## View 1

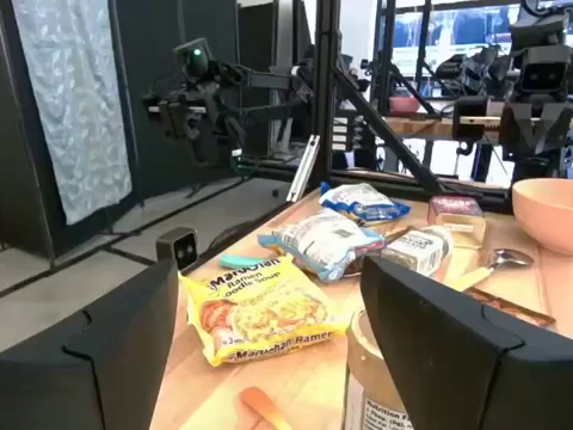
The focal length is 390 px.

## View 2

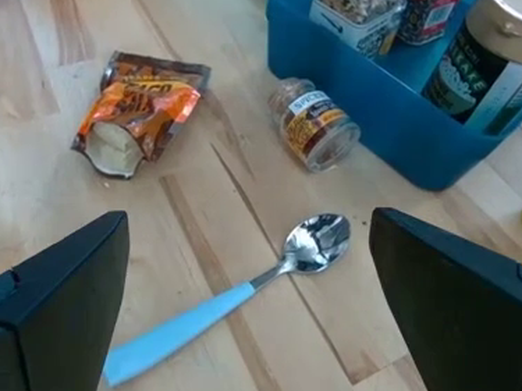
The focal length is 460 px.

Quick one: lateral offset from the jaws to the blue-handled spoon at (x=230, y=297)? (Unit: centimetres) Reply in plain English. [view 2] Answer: Measured sideways from the fingers, the position of the blue-handled spoon at (x=230, y=297) is 0.4 cm left.
